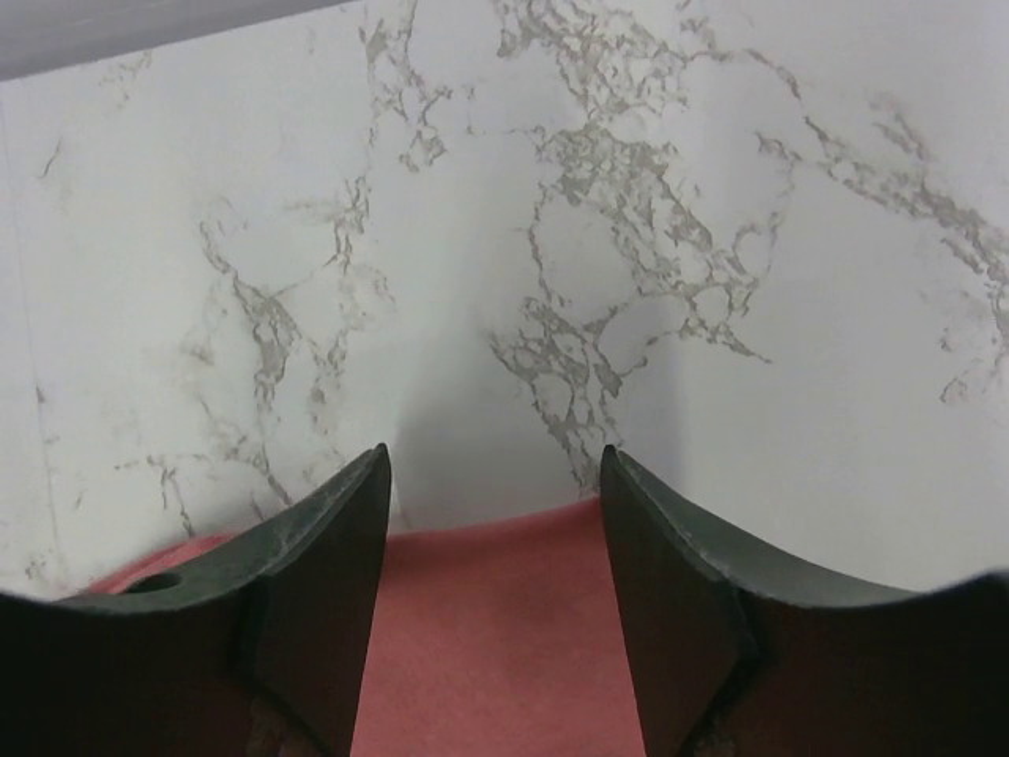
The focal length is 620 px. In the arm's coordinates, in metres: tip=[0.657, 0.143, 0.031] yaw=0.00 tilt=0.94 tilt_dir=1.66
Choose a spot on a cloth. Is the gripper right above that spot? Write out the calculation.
Cloth: at (495, 647)
Going straight down, the gripper lands at: (497, 464)
Offset right in the image ≈ 0.000 m
Offset up in the image ≈ -0.046 m
Image right, in the arm's axes = (cos(yaw), sin(yaw)) = (cos(0.00), sin(0.00)) = (1.000, 0.000)
Image up, in the arm's axes = (-sin(yaw), cos(yaw)) = (0.000, 1.000)
Move = offset right * image right + offset up * image up = 0.000 * (1.000, 0.000) + (-0.046) * (0.000, 1.000) = (0.000, -0.046) m
Target = tip + move = (0.657, 0.143) + (0.000, -0.046) = (0.657, 0.097) m
Distance to move = sqrt(0.000^2 + (-0.046)^2) = 0.046 m
Lined up (within 0.02 m)? 0.046 >= 0.02, so no
